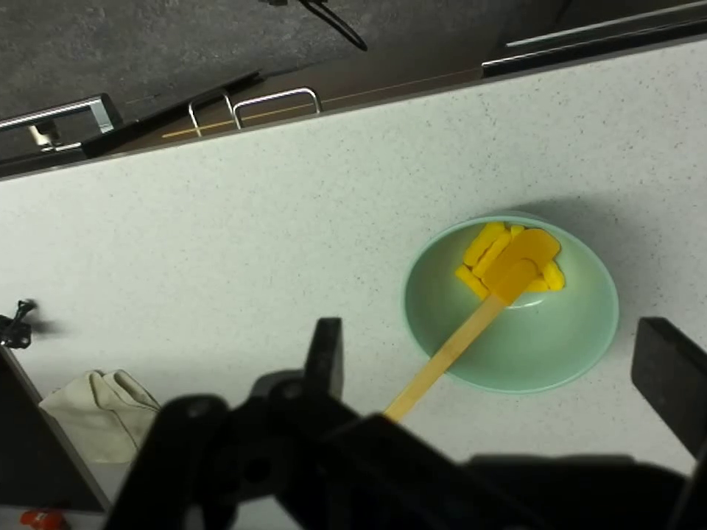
Along the viewing direction, how far away is the bowl located at (549, 338)? Give it in centimeters. Return JSON. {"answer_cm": 47.2}
How far away from the viewer does the spot at (649, 436) sit? Give it in centimeters. Return JSON. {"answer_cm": 55.0}
Does the spot at (247, 506) fall at a range of less than 100 cm from the camera? Return JSON. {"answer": true}
Out of the spot at (186, 499) and the spot at (197, 114), which one is the farther away? Return JSON. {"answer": "spot at (197, 114)"}
Guess how far the spot at (233, 55) is from the lens. Give it in centimeters. Return JSON. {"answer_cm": 149.3}
From where this photo was taken, how far away is the spot at (333, 334)? Give it in centimeters. Return JSON. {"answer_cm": 14.4}
Compute the depth of the spot at (609, 168) in camera coordinates. Give it in centimeters. Return JSON. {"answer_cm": 43.2}
